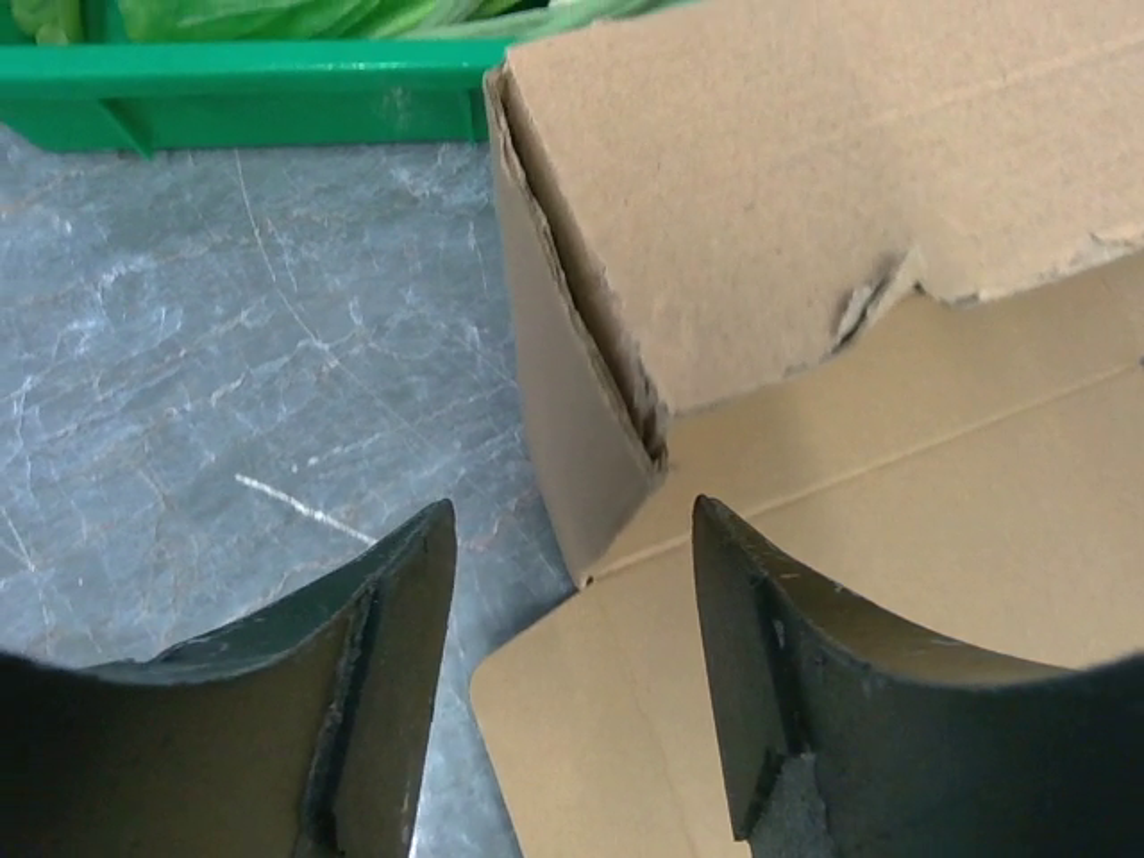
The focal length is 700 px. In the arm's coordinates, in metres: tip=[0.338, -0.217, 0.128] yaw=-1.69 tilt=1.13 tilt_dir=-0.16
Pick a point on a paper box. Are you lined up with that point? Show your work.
Paper box: pixel (824, 240)
Spot straight below the gripper: (572, 522)
Offset right in the image ≈ 0.026 m
Offset up in the image ≈ 0.026 m
Image right, in the arm's axes = (cos(yaw), sin(yaw)) = (cos(-1.69), sin(-1.69)) = (-0.119, -0.993)
Image up, in the arm's axes = (-sin(yaw), cos(yaw)) = (0.993, -0.119)
Move = offset right × image right + offset up × image up = 0.026 × (-0.119, -0.993) + 0.026 × (0.993, -0.119) = (0.023, -0.029) m
Goal = tip + move = (0.338, -0.217) + (0.023, -0.029) = (0.361, -0.246) m
Distance to move = √(0.023² + (-0.029)²) = 0.037 m
Lined up (within 0.02 m)? 0.037 ≥ 0.02, so no
